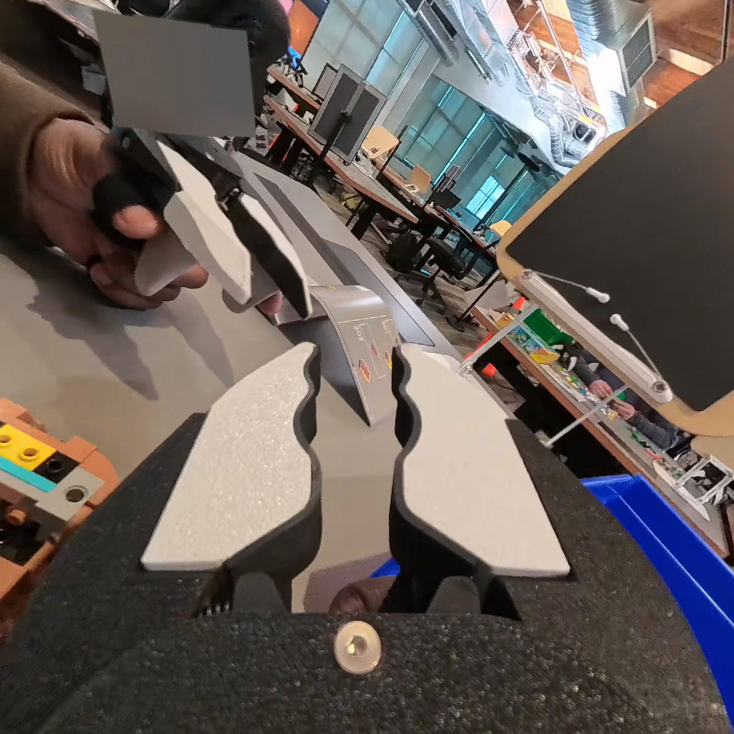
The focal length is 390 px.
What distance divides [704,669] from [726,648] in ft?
1.173

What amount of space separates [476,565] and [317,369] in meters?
0.072

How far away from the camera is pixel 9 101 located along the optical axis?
0.211 m

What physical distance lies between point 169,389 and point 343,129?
1897 millimetres

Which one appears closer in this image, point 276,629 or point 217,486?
point 276,629

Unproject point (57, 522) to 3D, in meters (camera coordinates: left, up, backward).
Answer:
(0.090, -0.045, -0.111)

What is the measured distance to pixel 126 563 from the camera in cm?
6.1

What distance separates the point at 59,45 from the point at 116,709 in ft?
2.420

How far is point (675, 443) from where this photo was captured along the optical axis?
184.0 cm

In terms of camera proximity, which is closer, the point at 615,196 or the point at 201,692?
the point at 201,692

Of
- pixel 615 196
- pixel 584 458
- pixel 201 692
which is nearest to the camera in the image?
pixel 201 692

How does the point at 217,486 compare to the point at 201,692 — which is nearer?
the point at 201,692

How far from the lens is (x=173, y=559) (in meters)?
0.062

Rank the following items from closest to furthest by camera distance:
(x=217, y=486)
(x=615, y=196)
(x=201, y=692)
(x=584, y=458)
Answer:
(x=201, y=692)
(x=217, y=486)
(x=615, y=196)
(x=584, y=458)

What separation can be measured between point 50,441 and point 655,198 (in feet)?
1.940

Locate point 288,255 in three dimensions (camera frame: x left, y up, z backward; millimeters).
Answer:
(48, 66, -235)

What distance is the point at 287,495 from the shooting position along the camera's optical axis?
0.073 m

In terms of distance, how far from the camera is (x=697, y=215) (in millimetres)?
443

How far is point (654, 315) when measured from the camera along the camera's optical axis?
43.7cm

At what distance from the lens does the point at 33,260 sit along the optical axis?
0.249 meters

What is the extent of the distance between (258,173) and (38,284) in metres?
0.576

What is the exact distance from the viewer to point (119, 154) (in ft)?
0.635

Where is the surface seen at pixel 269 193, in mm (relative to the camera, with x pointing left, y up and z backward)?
(169, 296, -675)
